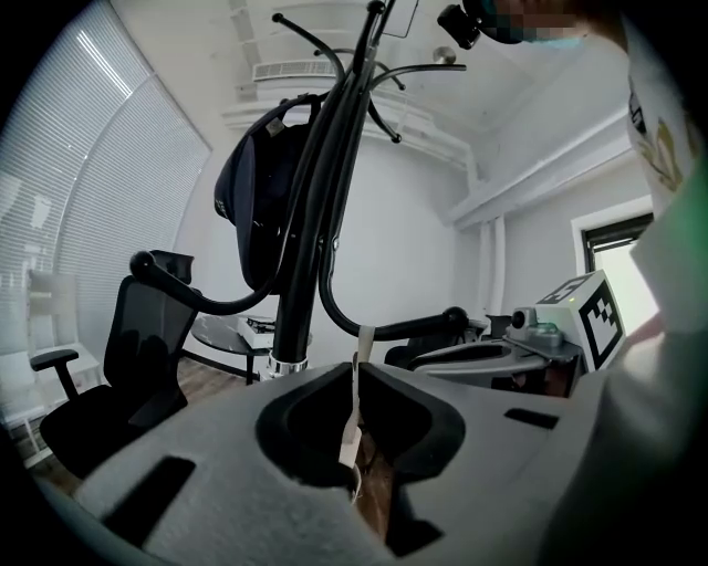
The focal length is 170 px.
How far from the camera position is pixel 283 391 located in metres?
0.068

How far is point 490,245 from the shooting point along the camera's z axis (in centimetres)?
131.9

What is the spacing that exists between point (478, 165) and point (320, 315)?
8.013 ft

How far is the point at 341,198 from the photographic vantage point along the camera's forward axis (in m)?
0.145

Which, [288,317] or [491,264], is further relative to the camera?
[491,264]

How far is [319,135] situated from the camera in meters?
0.144

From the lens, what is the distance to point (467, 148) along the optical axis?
50.85 inches

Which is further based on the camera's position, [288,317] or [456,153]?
[456,153]

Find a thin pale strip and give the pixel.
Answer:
(355, 416)

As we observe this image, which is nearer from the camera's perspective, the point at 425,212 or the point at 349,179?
the point at 349,179

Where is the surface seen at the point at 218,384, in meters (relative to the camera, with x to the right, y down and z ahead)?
(-1.320, 1.009, 1.208)

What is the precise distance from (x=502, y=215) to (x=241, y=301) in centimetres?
191.1

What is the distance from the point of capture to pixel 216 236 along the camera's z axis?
1.424 meters

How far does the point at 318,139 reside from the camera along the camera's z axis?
0.144 meters

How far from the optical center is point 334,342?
59.24 inches

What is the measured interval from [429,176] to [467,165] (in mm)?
460

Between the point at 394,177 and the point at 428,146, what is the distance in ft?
1.723

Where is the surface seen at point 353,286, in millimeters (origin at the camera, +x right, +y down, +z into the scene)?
(-5, 54, 1550)
